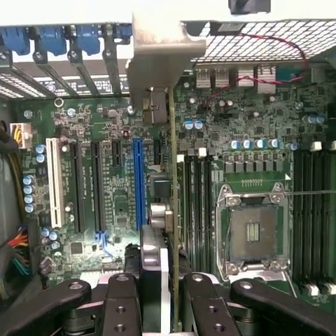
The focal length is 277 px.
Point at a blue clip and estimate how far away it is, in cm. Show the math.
Location: (23, 38)
Edges: (3, 41), (29, 41)
Apparent span = 29 - 3 = 26 px
Physical span ≈ 1.4 cm
Depth = focal length * physical span / apparent span = 277 * 1.4 / 26 = 14.9 cm
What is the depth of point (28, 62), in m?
0.162
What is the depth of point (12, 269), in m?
0.234
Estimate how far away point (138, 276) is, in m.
0.114
